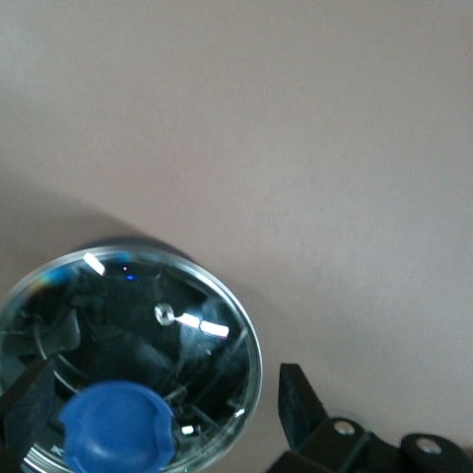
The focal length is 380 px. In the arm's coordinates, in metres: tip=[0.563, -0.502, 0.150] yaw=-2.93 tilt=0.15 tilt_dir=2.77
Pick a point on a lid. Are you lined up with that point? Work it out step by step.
Lid: pixel (130, 312)
Going straight down, the gripper lands at: (159, 313)
Gap right in the image ≈ -0.019 m
Gap up in the image ≈ 0.002 m
Image right, in the arm's axes = (cos(yaw), sin(yaw)) = (cos(-2.93), sin(-2.93)) = (-0.978, -0.210)
Image up, in the arm's axes = (-sin(yaw), cos(yaw)) = (0.210, -0.978)
Move = gap right × image right + gap up × image up = -0.019 × (-0.978, -0.210) + 0.002 × (0.210, -0.978) = (0.019, 0.002) m
New position = tip + move = (0.563, -0.502) + (0.019, 0.002) = (0.582, -0.500) m
Distance to move = √(0.019² + 0.002²) = 0.019 m
Lined up (within 0.02 m)? 0.019 < 0.02, so yes
